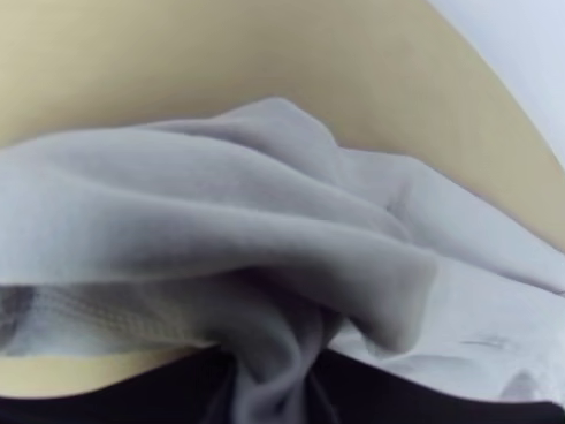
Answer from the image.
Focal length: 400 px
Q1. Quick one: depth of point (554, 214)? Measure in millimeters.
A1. About 354 mm

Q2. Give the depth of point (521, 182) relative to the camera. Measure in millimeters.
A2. About 298 mm

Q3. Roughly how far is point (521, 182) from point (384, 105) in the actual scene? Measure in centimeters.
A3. About 18.8 cm

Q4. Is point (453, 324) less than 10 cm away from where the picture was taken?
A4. No

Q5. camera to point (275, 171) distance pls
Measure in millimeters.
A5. About 125 mm

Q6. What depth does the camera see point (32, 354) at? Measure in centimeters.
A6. About 9.3 cm

